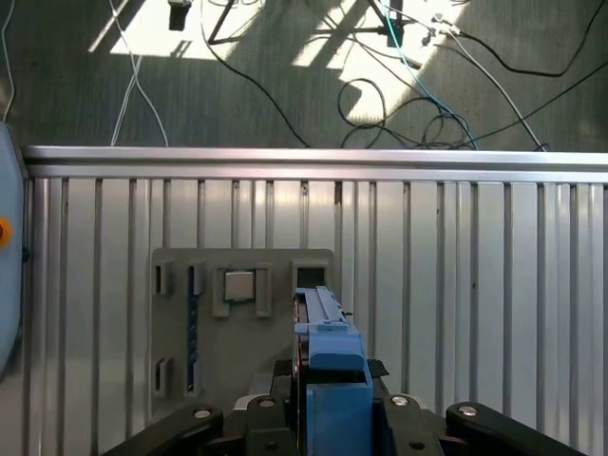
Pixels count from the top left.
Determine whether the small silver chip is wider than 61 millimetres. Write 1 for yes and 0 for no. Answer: 0
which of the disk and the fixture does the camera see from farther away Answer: My answer is the fixture.
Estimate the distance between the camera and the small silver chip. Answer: 418 millimetres from the camera.
